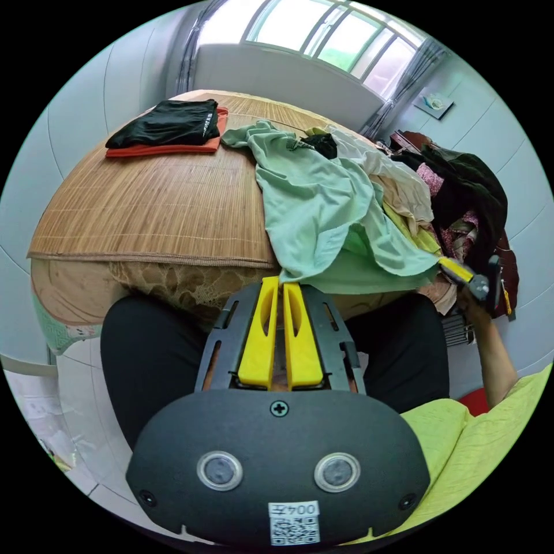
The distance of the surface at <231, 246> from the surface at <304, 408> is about two hundred forty-three millimetres.
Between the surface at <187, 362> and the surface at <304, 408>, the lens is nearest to the surface at <304, 408>.
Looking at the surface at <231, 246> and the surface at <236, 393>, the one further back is the surface at <231, 246>.
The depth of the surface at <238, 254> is two hundred forty-seven millimetres.
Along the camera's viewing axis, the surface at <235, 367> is sixty-four millimetres out.
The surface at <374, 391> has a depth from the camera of two hundred ninety-two millimetres.
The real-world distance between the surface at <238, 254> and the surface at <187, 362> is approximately one hundred seventy-three millimetres.
